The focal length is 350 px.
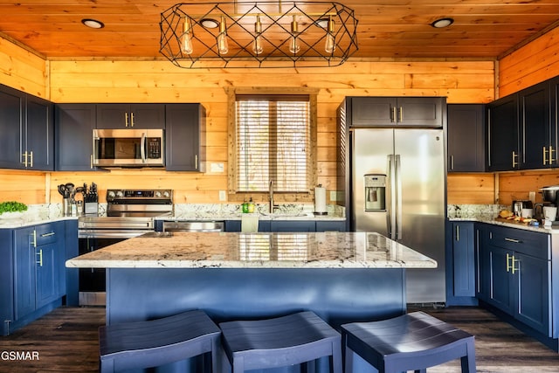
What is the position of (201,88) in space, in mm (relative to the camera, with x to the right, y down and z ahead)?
(-919, -1151, 4148)

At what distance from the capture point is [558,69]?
3232 millimetres

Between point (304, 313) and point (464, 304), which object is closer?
point (304, 313)

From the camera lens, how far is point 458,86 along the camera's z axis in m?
4.14

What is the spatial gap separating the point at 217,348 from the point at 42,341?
2.23 m

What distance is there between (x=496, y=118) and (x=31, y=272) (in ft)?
15.5

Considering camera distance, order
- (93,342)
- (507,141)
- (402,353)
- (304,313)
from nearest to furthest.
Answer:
(402,353) → (304,313) → (93,342) → (507,141)

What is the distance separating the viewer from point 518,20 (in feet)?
10.6

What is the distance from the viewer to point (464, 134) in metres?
3.80

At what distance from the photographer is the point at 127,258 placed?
58.8 inches

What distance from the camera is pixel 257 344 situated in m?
1.22

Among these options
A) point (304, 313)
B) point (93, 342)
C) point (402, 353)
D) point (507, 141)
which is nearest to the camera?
point (402, 353)

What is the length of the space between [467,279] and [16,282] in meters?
4.18

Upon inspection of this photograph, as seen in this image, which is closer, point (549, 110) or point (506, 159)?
point (549, 110)

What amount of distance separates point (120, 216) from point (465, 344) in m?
3.66

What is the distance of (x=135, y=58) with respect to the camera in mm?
4133

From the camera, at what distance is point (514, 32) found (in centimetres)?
348

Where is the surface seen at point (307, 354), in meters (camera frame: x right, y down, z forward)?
(0.10, 0.58, 1.23)

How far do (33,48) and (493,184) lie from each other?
5.39m

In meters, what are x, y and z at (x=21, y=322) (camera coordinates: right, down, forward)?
(-2.22, 1.17, 3.03)

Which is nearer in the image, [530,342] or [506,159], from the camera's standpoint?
[530,342]

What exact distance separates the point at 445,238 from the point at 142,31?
3648 millimetres

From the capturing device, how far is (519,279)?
2906 mm
